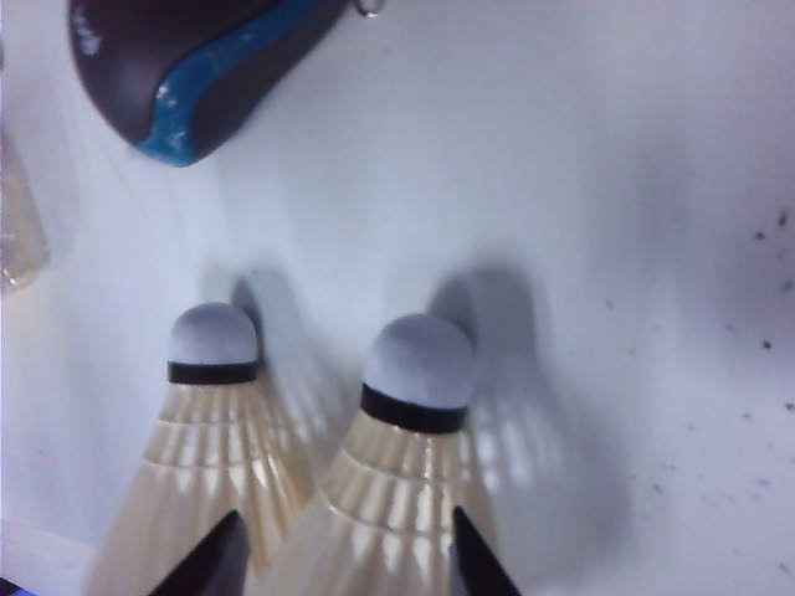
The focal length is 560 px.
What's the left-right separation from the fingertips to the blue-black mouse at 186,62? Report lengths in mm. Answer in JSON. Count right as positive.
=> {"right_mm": -44}
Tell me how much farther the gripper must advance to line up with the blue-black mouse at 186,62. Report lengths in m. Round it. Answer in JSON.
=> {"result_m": 0.08}
